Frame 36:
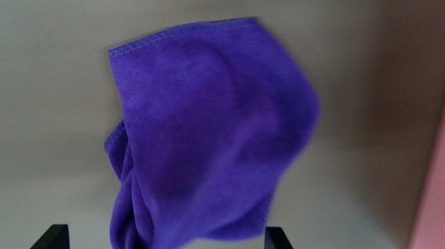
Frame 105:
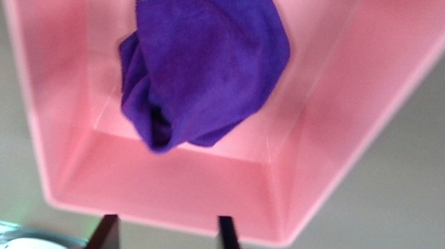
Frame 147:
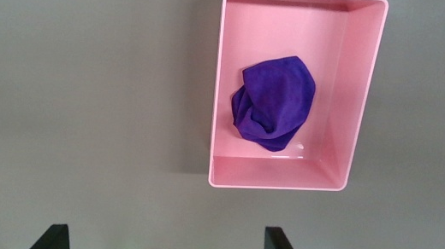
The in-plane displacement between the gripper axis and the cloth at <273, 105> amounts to 155 millimeters right and 25 millimeters up.
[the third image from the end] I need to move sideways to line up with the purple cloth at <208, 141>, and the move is 22 millimeters right.
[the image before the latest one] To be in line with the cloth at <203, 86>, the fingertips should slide 21 millimeters right.
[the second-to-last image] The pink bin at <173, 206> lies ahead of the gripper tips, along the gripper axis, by 170 millimeters.
